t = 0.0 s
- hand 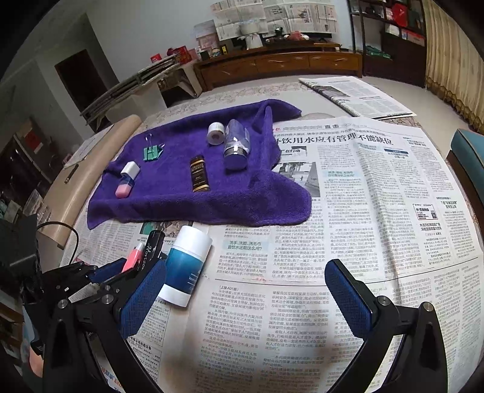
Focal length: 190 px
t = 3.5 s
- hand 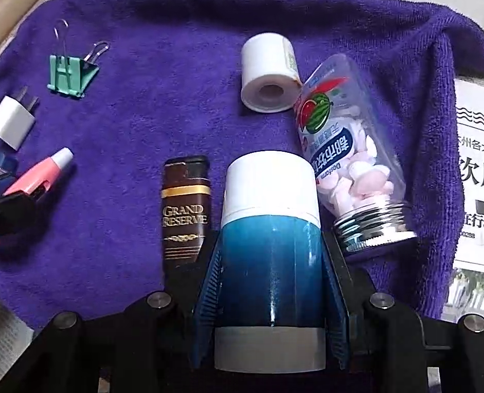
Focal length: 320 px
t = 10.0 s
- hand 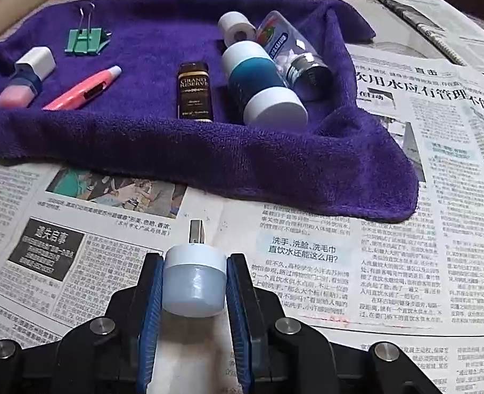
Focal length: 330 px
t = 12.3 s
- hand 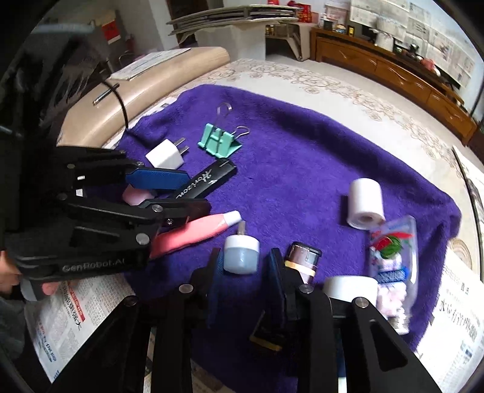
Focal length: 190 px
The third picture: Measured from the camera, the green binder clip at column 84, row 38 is 268mm away.
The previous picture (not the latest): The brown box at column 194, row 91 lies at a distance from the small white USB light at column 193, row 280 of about 149mm.
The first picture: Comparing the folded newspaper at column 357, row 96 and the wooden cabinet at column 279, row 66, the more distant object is the wooden cabinet.
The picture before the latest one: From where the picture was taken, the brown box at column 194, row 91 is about 215mm away.
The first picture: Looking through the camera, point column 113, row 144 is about 443mm away.
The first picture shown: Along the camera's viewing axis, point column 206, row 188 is 233mm out.
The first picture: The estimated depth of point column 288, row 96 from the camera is 373mm.
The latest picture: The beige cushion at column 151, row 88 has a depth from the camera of 272mm.
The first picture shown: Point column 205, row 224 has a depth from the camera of 214mm.
